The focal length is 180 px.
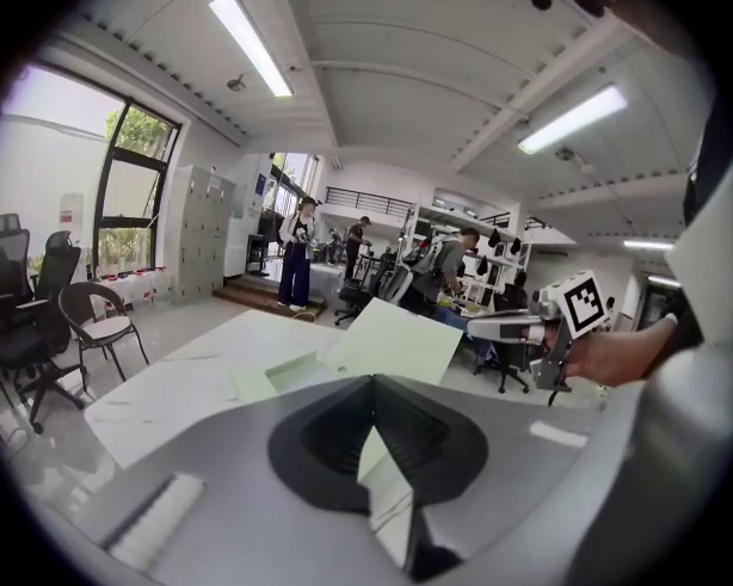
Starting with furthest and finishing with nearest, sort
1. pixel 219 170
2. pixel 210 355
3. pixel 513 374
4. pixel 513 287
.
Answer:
pixel 219 170 → pixel 513 374 → pixel 513 287 → pixel 210 355

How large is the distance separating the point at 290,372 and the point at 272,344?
0.160 metres

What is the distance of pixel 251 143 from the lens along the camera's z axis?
7.976ft

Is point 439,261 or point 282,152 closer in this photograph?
point 439,261

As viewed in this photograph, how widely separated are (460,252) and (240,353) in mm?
1810

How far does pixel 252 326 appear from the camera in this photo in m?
0.600

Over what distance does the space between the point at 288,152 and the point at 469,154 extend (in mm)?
2914

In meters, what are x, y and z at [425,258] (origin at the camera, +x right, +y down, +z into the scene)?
(0.583, -0.342, 1.711)

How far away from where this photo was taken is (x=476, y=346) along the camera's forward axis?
1.922m

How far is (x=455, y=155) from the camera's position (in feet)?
7.312

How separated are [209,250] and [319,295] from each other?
191.0 centimetres

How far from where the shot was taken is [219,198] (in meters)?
2.060

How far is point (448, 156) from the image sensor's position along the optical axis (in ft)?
7.607

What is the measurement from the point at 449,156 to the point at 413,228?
152.3 cm

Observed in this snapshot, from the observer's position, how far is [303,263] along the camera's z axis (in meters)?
2.336

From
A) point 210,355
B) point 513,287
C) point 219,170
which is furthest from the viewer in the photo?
point 219,170

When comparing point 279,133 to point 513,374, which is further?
point 279,133

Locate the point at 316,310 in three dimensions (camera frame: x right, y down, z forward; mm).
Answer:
(-731, 266, 2603)

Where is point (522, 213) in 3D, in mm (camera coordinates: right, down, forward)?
(2853, -1455, 2513)

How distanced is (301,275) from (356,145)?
2271mm

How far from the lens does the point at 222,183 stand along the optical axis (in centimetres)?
202.1

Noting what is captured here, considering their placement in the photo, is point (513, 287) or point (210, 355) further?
point (513, 287)

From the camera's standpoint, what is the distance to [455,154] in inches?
86.34
